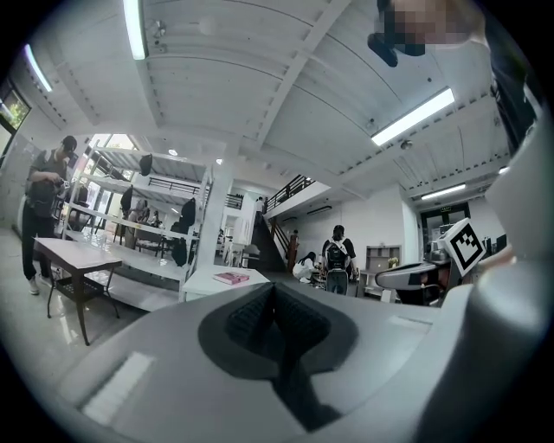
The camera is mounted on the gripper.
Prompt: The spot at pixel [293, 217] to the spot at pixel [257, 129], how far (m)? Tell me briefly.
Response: distance from the spot at pixel [293, 217] to the spot at pixel [257, 129] is roughly 4.62m

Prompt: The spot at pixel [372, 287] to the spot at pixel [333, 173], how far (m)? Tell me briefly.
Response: distance from the spot at pixel [372, 287] to the spot at pixel [333, 173] is roughly 3.02m

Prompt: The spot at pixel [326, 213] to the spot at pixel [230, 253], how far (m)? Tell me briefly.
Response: distance from the spot at pixel [326, 213] to the spot at pixel [230, 253] is roughly 3.76m

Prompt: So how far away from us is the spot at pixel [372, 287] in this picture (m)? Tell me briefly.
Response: The distance from the camera to the spot at pixel [372, 287] is 2.56m.

